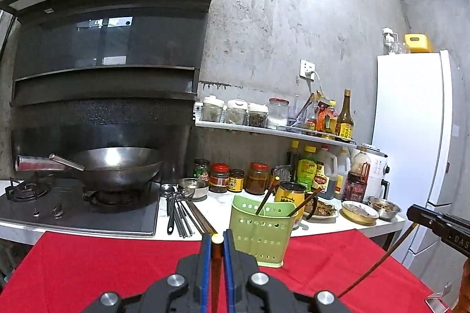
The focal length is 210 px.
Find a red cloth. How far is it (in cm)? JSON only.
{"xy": [66, 270], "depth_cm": 33.2}
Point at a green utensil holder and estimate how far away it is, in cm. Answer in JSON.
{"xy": [261, 236], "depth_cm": 42.9}
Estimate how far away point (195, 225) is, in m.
0.609
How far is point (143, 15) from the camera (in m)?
0.592
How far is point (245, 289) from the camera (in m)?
0.076
